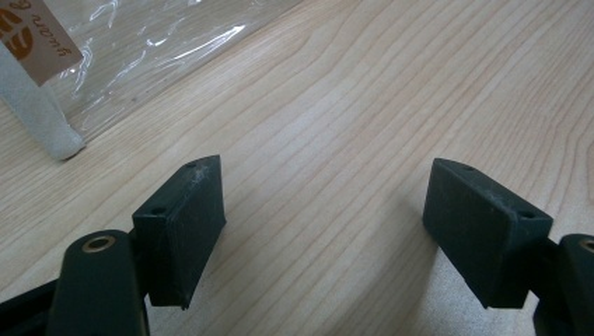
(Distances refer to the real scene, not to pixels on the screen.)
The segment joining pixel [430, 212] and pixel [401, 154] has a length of 34mm.
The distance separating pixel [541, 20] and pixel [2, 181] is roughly 249mm.
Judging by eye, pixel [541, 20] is 152mm from the camera.
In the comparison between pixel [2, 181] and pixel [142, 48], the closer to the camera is pixel [2, 181].
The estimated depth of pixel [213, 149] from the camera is 118mm.
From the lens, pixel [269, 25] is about 149mm away.
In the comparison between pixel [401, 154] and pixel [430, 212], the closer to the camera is pixel [430, 212].
